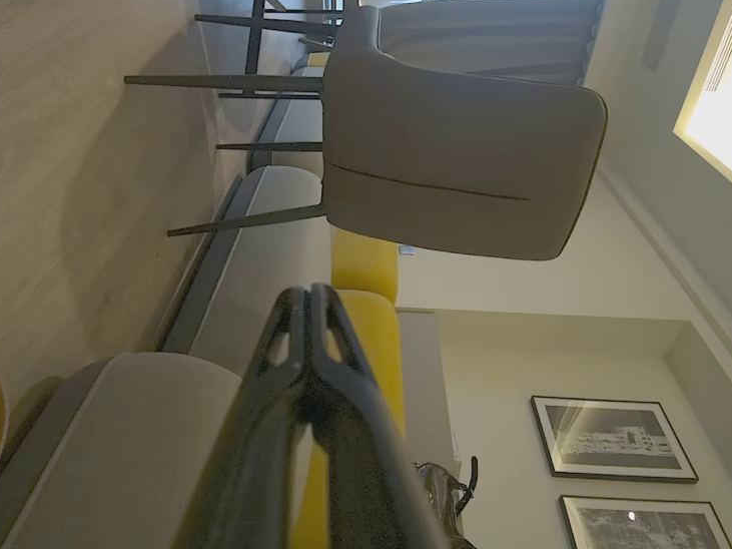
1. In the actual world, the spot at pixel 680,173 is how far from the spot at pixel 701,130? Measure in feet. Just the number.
1.4
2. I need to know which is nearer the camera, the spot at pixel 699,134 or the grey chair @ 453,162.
grey chair @ 453,162
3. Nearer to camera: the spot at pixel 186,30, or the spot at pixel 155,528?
spot at pixel 155,528
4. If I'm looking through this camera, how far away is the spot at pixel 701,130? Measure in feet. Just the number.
8.6
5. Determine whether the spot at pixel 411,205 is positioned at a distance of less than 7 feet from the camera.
yes
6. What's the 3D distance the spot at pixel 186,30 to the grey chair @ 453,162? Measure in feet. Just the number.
2.6
